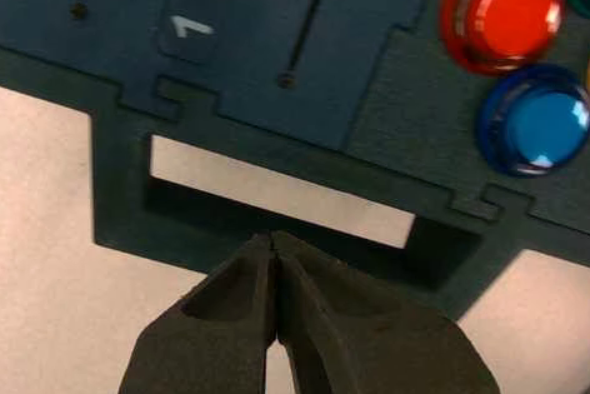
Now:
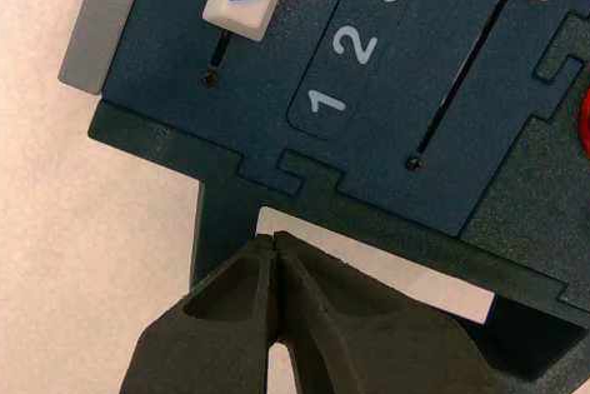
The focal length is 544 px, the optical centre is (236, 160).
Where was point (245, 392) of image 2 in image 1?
on the gripper
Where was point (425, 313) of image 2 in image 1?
on the gripper
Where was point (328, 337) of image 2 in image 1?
on the gripper
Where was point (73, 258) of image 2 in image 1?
out of view
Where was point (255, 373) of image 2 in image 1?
on the gripper
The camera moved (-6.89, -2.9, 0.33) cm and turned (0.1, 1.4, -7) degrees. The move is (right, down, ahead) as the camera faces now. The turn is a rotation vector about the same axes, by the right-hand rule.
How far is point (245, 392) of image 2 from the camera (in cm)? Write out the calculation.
Match in image 1: it moves with the camera, so can't triangulate
Estimated depth ≈ 7.0 cm
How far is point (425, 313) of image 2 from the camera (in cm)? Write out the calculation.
Match in image 1: it moves with the camera, so can't triangulate
Estimated depth ≈ 8.7 cm
